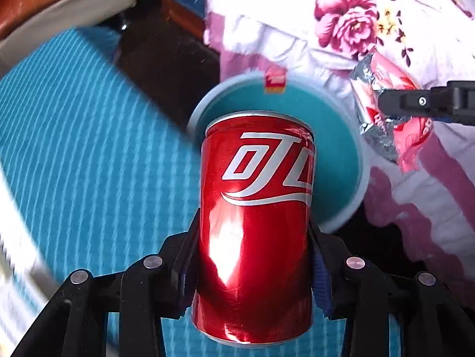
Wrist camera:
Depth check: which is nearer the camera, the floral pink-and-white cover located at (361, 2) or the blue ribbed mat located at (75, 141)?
The nearer one is the blue ribbed mat.
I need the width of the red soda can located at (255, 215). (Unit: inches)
It measures about 2 inches.
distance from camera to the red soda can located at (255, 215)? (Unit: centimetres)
It's about 9 centimetres away.
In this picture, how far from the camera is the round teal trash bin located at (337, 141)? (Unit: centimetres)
37 centimetres or so.
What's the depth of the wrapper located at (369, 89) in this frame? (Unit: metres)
Roughly 0.17 metres.
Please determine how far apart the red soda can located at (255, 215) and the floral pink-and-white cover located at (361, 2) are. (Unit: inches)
Approximately 15 inches.
